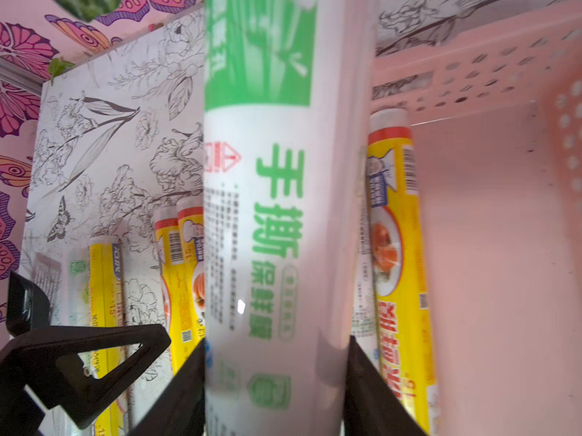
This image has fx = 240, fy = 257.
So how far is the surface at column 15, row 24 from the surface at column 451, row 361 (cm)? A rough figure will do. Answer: 83 centimeters
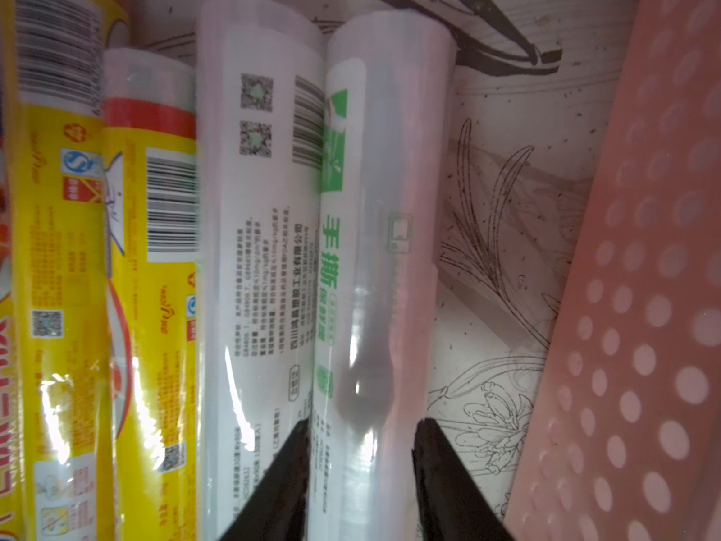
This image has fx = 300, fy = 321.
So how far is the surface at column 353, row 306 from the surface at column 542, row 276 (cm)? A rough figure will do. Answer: 10 centimeters
